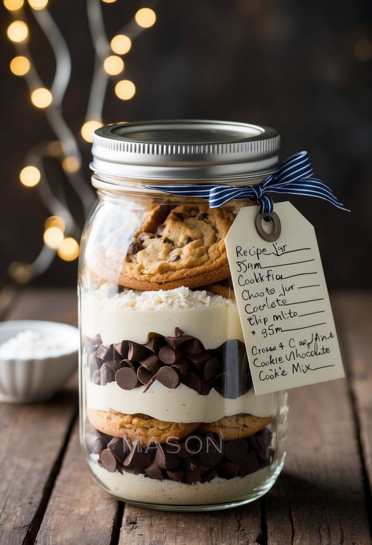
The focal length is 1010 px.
Input: What is the length of the paper recipe tag seen at column 282, row 302 at its widest or tallest, whichever is longer (cm)? A rough figure will do. Answer in JSON.
Output: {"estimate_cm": 8}
Input: What does the paper recipe tag seen at column 282, row 302 measure across (cm)? A rough figure will do. Answer in JSON.
Output: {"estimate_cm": 4}
Input: So how far away from us is the mason jar seen at column 171, row 322 in this picture (cm)? A rough figure will do. Answer in JSON.
Output: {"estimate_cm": 45}
Input: i need the depth for the paper recipe tag seen at column 282, row 302
(in cm) A rough figure will do. Answer in JSON.
Output: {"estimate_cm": 46}
Input: What's the distance to the chocolate chip cookie seen at column 174, row 250 from the camera position (cm)? A rough figure will do. Answer in JSON.
Output: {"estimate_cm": 46}
